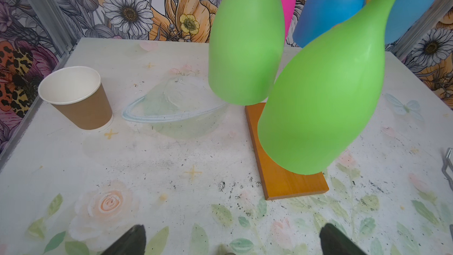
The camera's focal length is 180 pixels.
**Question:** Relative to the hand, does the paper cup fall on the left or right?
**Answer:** Left.

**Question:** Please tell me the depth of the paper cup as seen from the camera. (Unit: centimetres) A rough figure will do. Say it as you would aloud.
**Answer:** Thirty-four centimetres.

